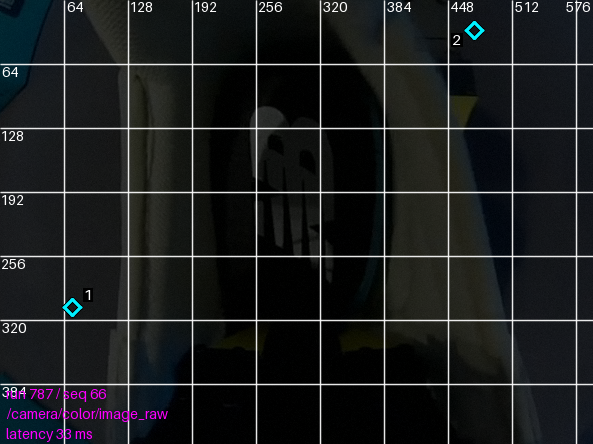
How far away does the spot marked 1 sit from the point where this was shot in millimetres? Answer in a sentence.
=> I'd say 171 millimetres.
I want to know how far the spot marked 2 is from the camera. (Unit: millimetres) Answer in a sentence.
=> Its depth is about 109 millimetres.
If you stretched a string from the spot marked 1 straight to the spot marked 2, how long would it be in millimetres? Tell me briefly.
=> ~334 millimetres
